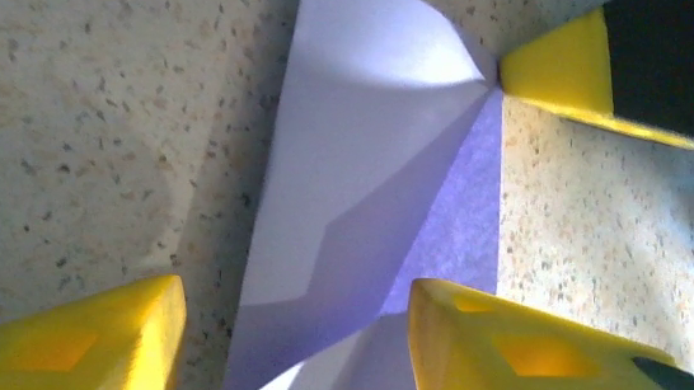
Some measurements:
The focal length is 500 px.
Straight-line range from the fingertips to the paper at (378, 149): 3 in.
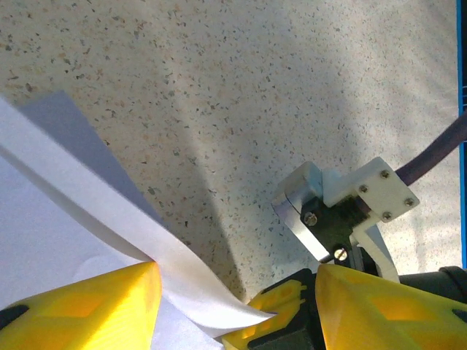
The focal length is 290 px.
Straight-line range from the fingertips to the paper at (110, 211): 3 in.
